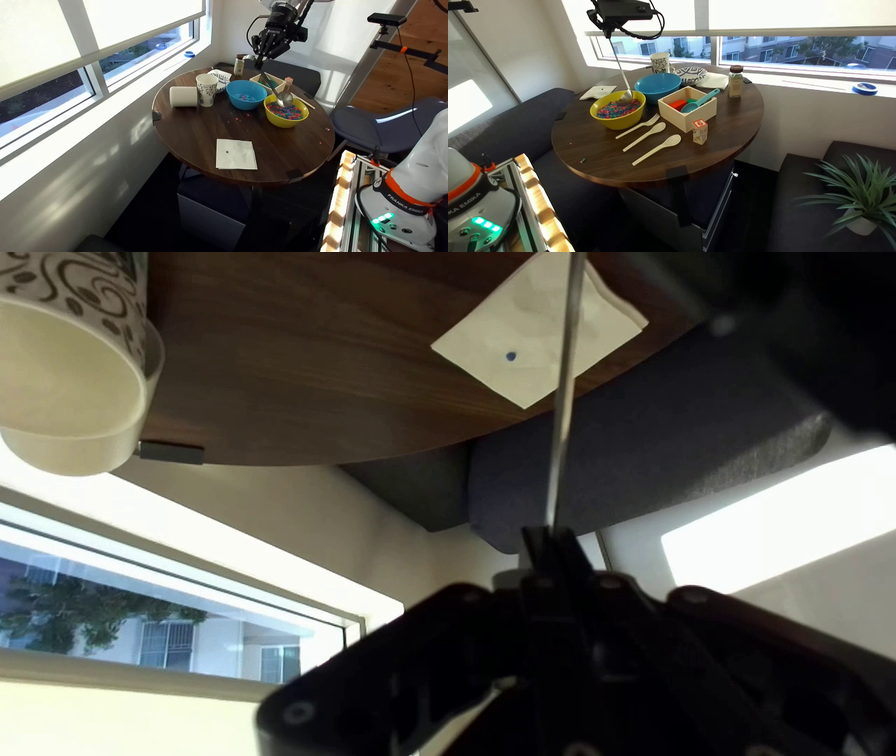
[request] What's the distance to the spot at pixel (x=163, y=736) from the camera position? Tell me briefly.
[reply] Somewhere near 82.2 cm.
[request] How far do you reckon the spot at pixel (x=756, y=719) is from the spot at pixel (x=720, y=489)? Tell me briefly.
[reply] ~147.8 cm
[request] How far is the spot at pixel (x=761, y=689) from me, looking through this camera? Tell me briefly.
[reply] About 10.7 cm from the camera.
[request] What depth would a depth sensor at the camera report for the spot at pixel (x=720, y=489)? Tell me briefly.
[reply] 138.6 cm.
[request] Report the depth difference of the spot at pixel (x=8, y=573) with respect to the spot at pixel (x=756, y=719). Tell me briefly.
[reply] Estimated 83.4 cm.
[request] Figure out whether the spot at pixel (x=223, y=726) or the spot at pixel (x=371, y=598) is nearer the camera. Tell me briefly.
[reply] Should be the spot at pixel (x=223, y=726).
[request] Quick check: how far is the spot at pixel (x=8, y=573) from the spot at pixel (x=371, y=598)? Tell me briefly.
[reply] ~77.1 cm
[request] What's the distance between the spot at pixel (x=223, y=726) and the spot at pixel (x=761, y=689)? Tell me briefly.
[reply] About 101.1 cm.
